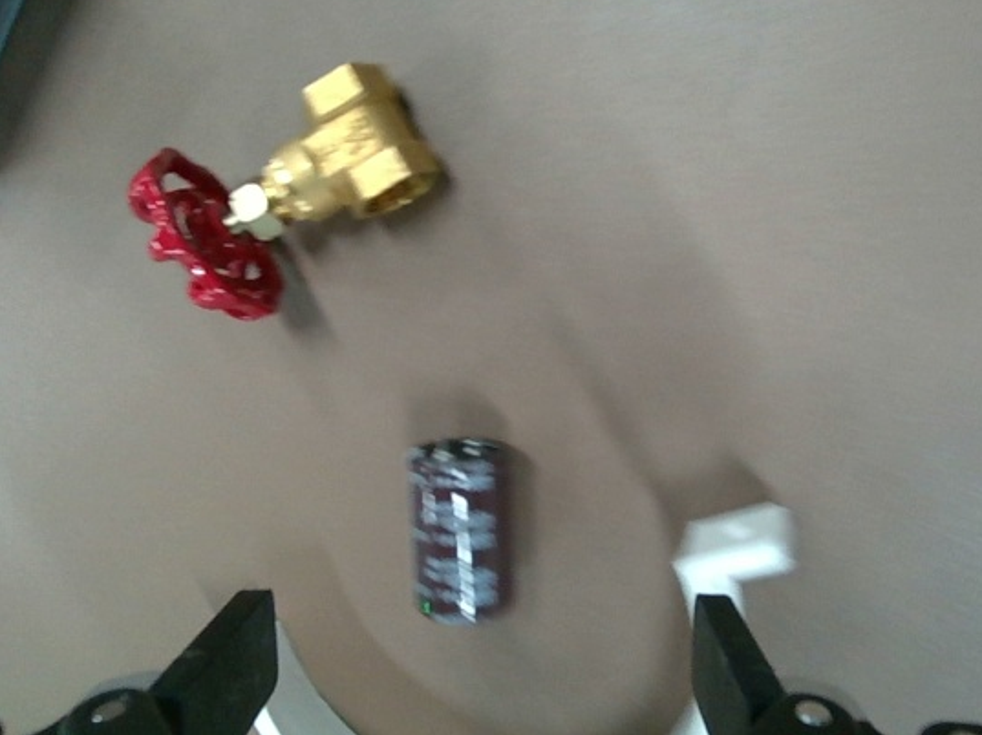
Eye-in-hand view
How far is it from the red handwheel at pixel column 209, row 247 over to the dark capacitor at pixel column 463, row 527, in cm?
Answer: 10.2 centimeters
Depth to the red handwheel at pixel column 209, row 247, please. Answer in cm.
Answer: 18.9 centimeters
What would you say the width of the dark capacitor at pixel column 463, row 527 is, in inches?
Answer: 1.1 inches
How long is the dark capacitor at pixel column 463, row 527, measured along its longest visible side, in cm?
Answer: 5.1 centimeters
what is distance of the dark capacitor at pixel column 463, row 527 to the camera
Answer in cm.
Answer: 19.4 centimeters
